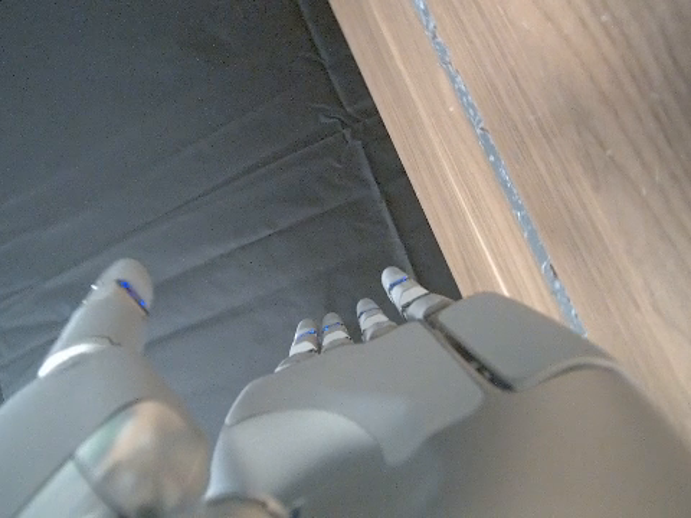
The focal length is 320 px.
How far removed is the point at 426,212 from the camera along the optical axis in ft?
1.630

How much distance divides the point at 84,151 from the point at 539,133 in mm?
709

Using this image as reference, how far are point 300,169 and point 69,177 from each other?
431 millimetres

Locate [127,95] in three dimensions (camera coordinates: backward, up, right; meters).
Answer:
(-0.571, 0.274, -0.399)

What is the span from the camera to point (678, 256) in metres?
0.147

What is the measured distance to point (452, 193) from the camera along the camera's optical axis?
36.8cm

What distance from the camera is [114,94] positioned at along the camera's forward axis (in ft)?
1.880

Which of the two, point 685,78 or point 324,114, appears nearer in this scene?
point 685,78

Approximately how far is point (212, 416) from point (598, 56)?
0.589 meters

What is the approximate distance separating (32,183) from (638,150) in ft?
2.725

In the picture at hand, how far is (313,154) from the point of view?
1.782 ft

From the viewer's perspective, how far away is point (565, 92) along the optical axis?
0.168 meters

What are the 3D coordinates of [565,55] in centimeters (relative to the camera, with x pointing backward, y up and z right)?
(-16.0, 8.7, 10.2)

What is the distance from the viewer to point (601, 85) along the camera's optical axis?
149 mm

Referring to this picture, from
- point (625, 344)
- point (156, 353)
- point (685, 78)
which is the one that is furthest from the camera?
point (156, 353)

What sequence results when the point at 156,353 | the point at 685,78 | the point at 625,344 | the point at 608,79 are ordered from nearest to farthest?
1. the point at 685,78
2. the point at 608,79
3. the point at 625,344
4. the point at 156,353

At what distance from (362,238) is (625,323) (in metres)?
0.366

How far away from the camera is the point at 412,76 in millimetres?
340

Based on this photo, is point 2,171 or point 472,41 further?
point 2,171

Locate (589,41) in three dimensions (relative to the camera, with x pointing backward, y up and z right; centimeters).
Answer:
(-14.5, 8.5, 10.3)

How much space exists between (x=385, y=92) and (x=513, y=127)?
10.80 inches

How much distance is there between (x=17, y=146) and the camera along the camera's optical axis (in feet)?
1.895
